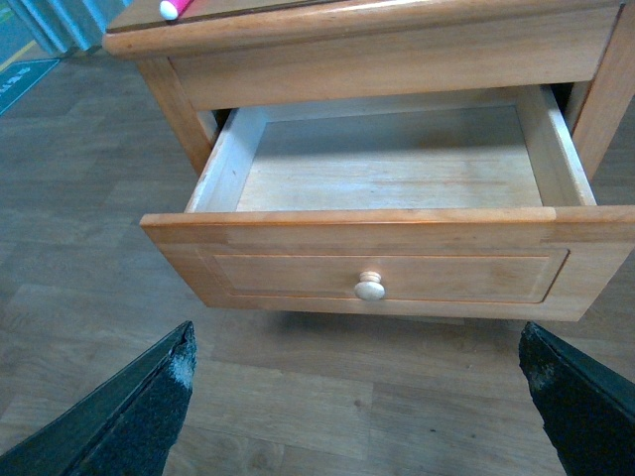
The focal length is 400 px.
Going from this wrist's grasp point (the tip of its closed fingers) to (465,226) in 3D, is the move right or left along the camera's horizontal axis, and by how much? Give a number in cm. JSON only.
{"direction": "right", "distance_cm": 9.3}

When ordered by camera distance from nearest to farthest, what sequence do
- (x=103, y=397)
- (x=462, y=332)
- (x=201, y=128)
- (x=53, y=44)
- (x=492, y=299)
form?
1. (x=103, y=397)
2. (x=492, y=299)
3. (x=201, y=128)
4. (x=462, y=332)
5. (x=53, y=44)

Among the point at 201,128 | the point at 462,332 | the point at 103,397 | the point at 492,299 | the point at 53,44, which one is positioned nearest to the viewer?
the point at 103,397

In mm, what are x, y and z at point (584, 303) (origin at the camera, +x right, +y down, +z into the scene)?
(221, 51, 325)

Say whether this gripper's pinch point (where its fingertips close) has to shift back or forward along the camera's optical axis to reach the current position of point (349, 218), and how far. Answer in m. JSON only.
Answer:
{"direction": "forward", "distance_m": 0.182}

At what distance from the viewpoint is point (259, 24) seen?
0.321 meters

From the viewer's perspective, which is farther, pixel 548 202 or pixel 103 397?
pixel 548 202

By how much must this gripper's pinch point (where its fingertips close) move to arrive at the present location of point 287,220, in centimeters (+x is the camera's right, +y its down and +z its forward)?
(-3.1, -3.9, 19.2)

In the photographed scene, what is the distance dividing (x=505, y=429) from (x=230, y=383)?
418 mm

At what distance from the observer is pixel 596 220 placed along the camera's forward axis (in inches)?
9.89

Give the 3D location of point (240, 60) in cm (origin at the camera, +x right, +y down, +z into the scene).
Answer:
(-7.0, -16.5, 35.7)

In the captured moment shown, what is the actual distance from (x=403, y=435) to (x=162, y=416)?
1.813 ft

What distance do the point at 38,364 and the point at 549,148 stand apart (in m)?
0.904

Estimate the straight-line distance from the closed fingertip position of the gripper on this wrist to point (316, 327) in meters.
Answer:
0.595

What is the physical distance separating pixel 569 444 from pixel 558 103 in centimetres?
39.1

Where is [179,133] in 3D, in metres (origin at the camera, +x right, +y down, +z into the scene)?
(-0.155, -0.123, 0.440)

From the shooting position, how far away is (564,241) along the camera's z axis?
0.269 meters

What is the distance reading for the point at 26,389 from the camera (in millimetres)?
721

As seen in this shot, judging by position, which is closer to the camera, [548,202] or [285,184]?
[548,202]

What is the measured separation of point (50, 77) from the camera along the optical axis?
1.553 m

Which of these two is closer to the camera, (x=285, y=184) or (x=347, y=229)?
(x=347, y=229)

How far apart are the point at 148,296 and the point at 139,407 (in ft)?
2.601

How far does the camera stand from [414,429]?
1.830 feet

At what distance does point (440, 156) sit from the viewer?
0.457m

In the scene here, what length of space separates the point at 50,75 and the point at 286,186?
5.333 ft

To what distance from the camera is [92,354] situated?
2.426 ft

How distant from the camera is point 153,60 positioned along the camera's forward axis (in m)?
0.369
